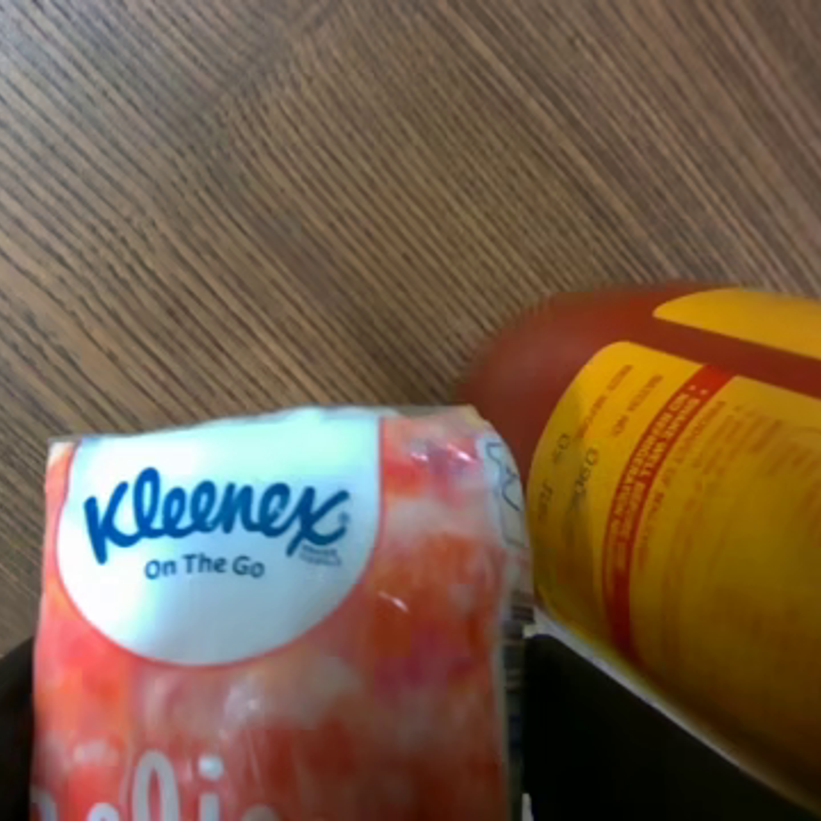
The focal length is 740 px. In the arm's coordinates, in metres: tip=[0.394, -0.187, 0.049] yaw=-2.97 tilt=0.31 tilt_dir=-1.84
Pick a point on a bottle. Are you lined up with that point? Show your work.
Bottle: at (769, 443)
Going straight down, the gripper lands at: (296, 673)
Error right in the picture ≈ 0.048 m
Error up in the picture ≈ 0.033 m
Picture right, in the arm's axes = (cos(yaw), sin(yaw)) = (cos(-2.97), sin(-2.97)) = (-0.985, -0.171)
Picture up, in the arm's axes = (-sin(yaw), cos(yaw)) = (0.171, -0.985)
Move = error right × picture right + error up × picture up = 0.048 × (-0.985, -0.171) + 0.033 × (0.171, -0.985) = (-0.042, -0.041) m
Goal = tip + move = (0.394, -0.187) + (-0.042, -0.041) = (0.352, -0.228) m
Distance to move = √((-0.042)² + (-0.041)²) = 0.059 m
Lined up (within 0.02 m)? 0.059 ≥ 0.02, so no
